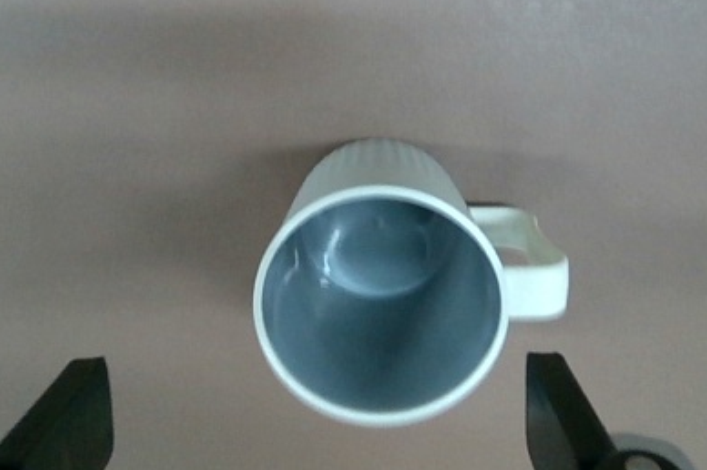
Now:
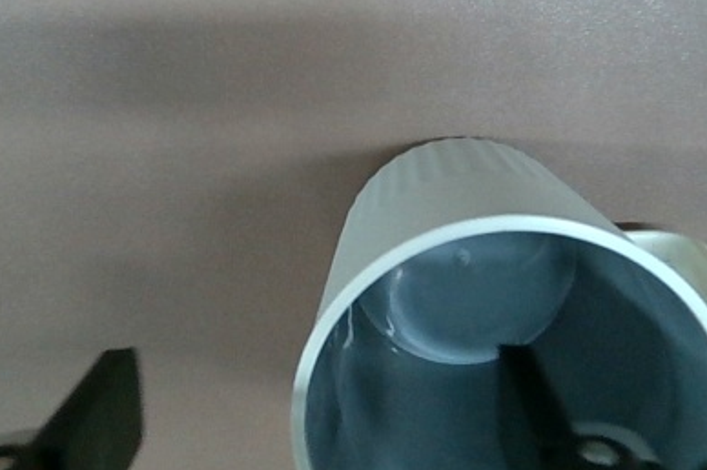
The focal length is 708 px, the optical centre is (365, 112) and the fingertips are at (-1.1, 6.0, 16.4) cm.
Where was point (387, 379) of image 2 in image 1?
[323, 302]
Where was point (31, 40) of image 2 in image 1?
[76, 31]
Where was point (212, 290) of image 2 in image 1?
[202, 236]
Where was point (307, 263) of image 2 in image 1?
[270, 219]
